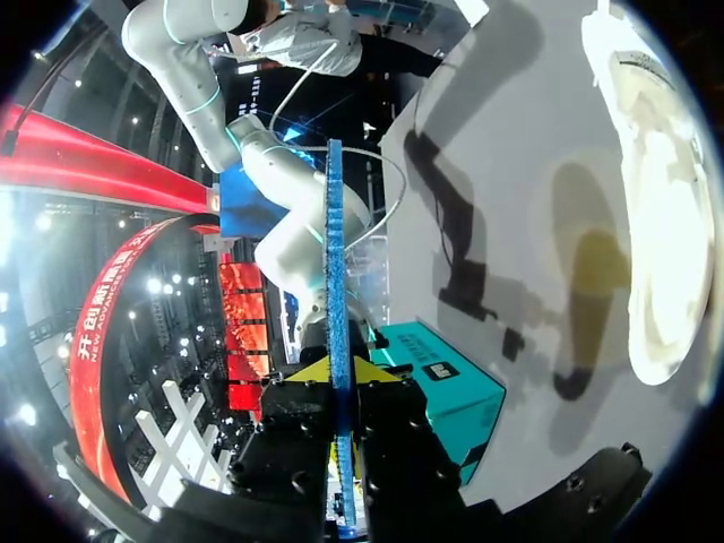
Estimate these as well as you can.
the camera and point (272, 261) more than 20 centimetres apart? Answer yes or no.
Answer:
Yes.
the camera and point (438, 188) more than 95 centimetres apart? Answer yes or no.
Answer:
No.
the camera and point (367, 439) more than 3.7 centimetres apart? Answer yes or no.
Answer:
Yes.
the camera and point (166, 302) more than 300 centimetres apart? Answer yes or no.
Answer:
Yes.
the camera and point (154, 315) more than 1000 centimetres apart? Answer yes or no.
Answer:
No.
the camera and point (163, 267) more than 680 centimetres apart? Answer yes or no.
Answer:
No.
